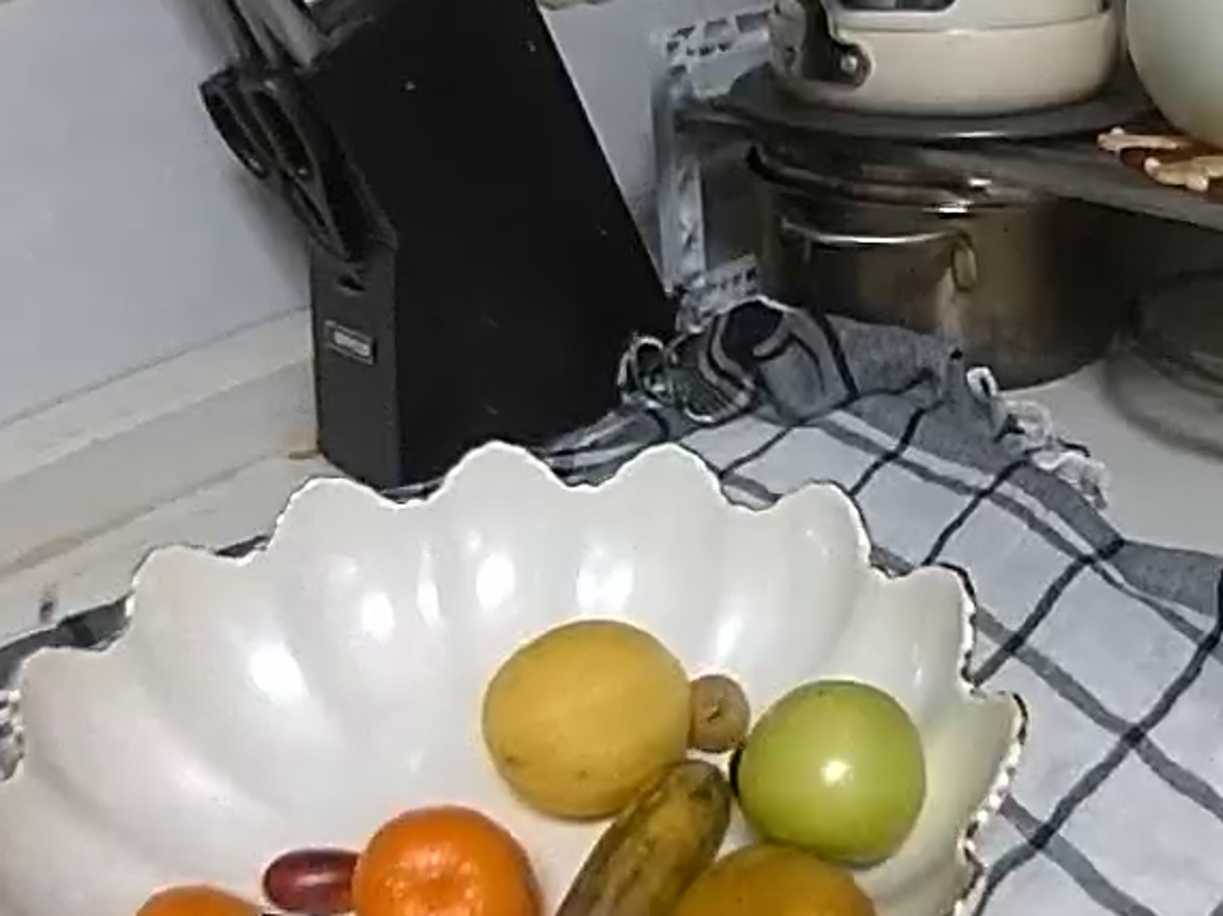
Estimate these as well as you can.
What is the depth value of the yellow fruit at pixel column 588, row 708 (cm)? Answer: ~35.9 cm
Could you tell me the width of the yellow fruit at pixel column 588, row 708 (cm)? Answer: ~5.9 cm
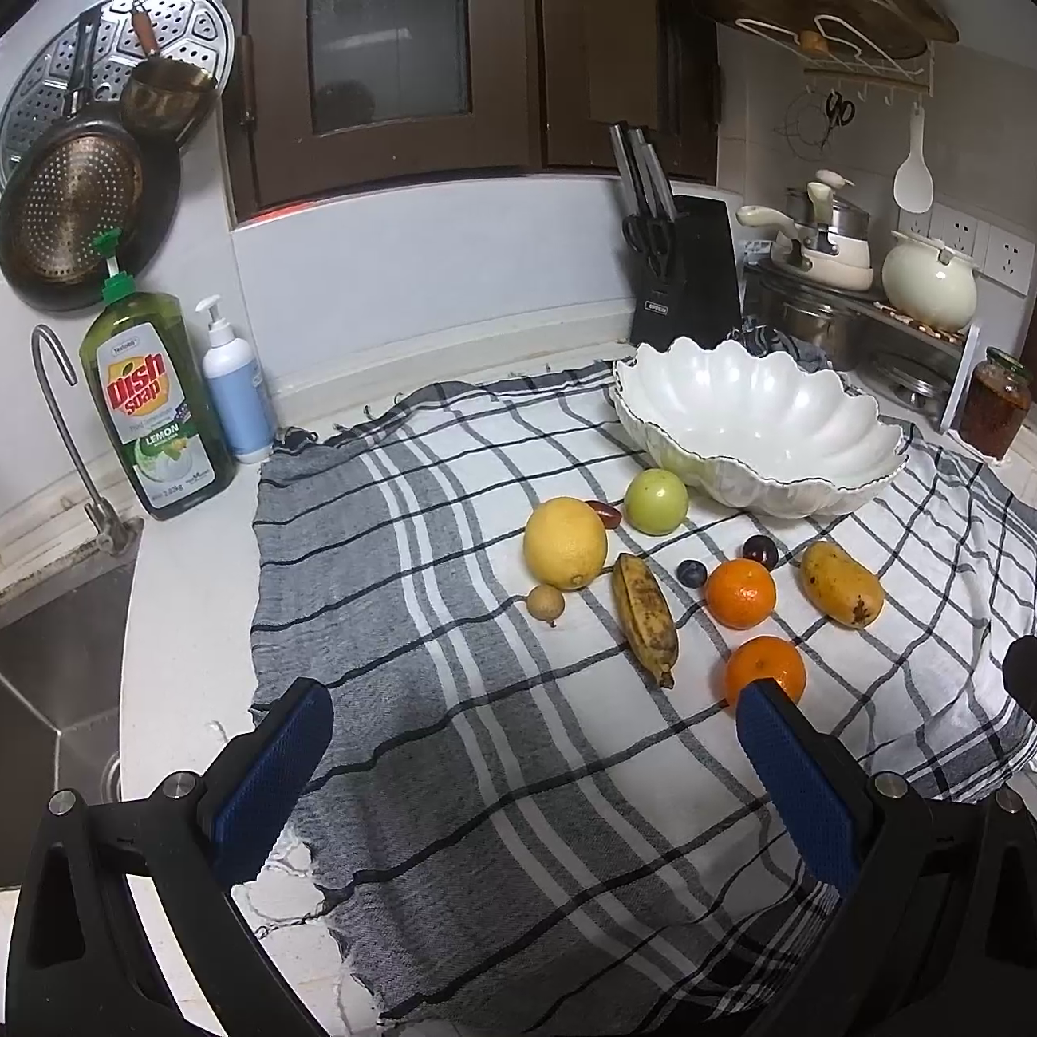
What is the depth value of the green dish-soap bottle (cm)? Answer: ~30.9 cm
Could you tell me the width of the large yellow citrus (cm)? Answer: ~5.3 cm
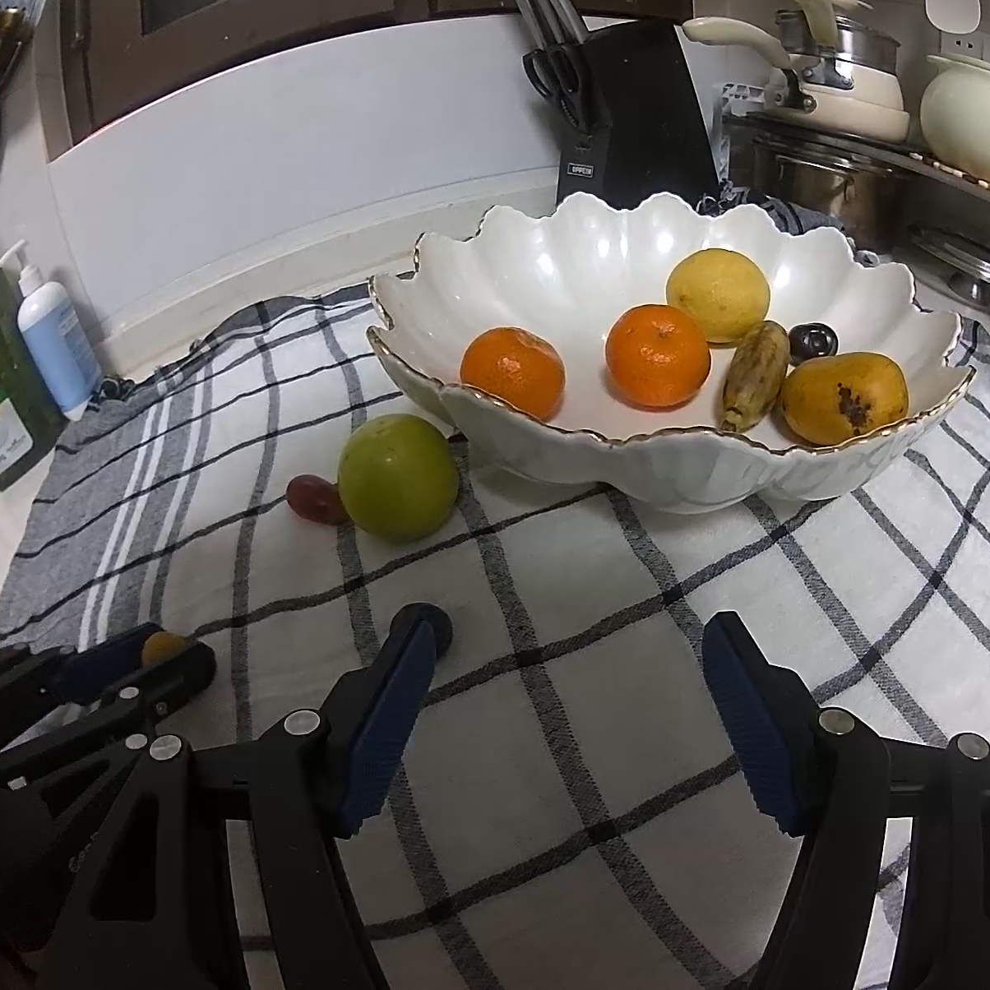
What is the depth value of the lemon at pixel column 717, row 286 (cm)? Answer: ~24.0 cm
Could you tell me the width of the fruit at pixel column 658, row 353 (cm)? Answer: ~4.6 cm
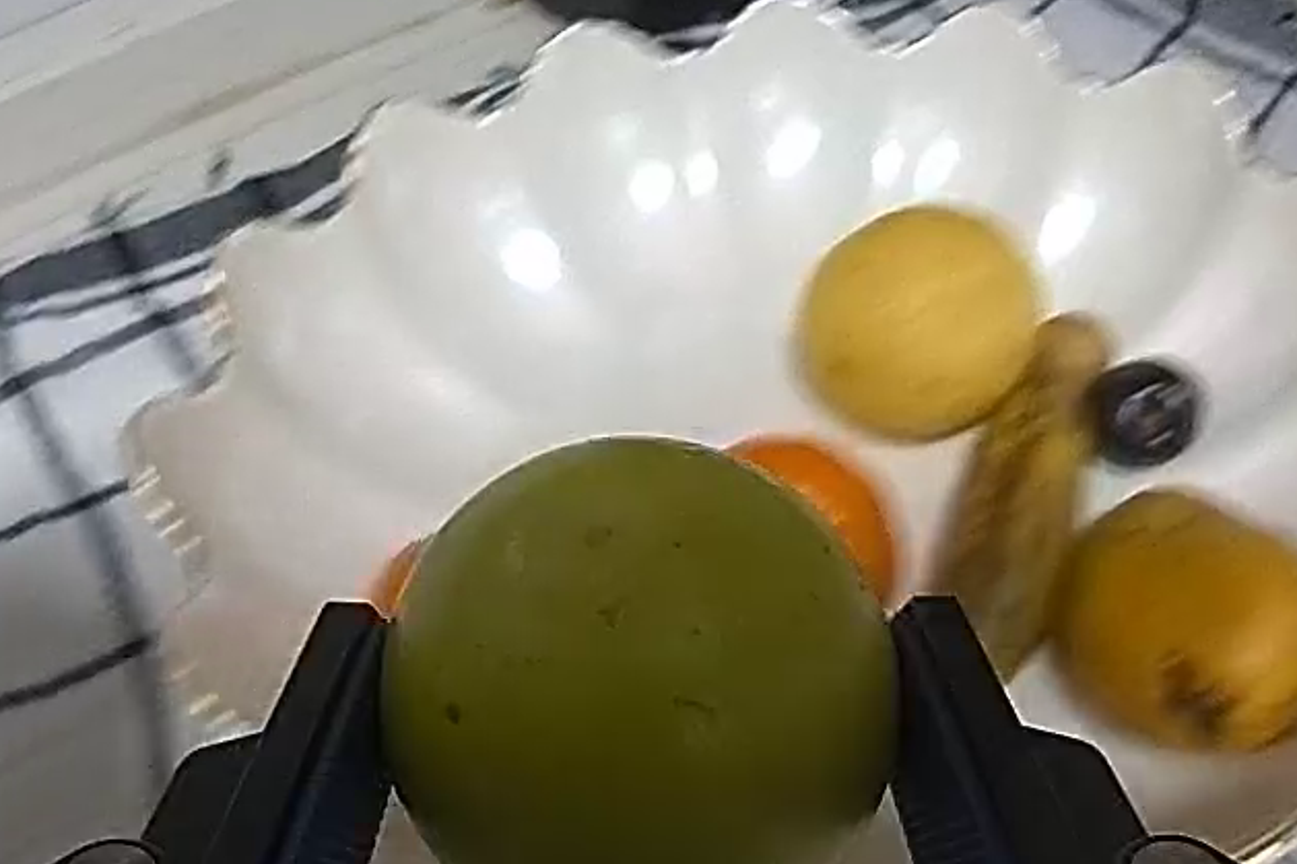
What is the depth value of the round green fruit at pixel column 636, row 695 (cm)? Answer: ~9.3 cm
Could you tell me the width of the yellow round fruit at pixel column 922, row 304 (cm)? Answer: ~5.3 cm
